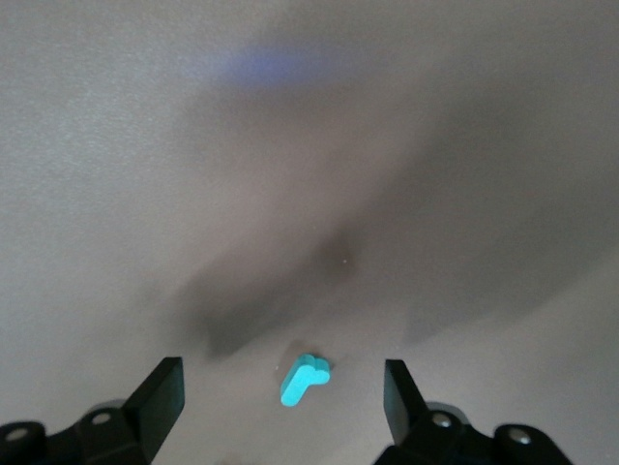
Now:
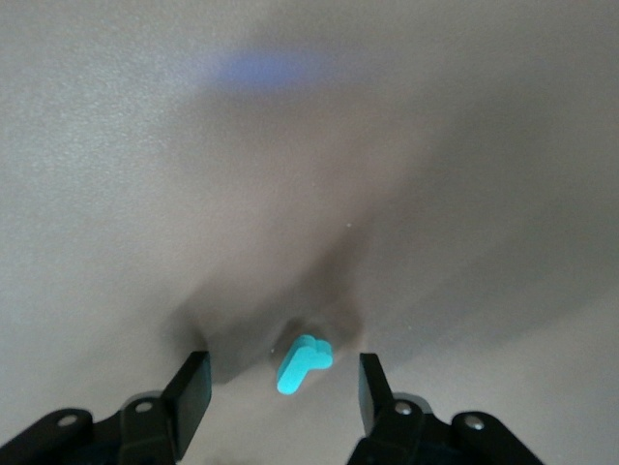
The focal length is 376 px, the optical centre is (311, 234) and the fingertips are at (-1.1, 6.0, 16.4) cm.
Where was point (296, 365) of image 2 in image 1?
[297, 381]
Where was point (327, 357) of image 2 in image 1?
[325, 374]
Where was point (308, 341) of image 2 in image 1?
[308, 360]
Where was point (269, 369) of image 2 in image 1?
[273, 383]
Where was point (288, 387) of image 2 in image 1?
[290, 400]
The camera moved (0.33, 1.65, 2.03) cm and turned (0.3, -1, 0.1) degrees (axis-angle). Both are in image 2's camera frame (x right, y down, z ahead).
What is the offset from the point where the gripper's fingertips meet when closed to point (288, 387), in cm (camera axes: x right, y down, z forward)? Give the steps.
Match in image 1: (290, 400)
Lens distortion: small, but the point shifts too little to triangulate reliably
Depth by eye ≈ 15.3 cm
Right of the camera = (x − centre x) × depth / focal length = (288 − 311) × 15.3 / 376 = -0.9 cm
Down from the camera = (y − centre y) × depth / focal length = (387 − 234) × 15.3 / 376 = 6.2 cm
Offset = (right, down, depth) − fingertips = (-0.9, 6.2, 15.3) − (-1.1, 6.0, 16.4) = (0.2, 0.2, -1.1) cm
Between the fingers? yes
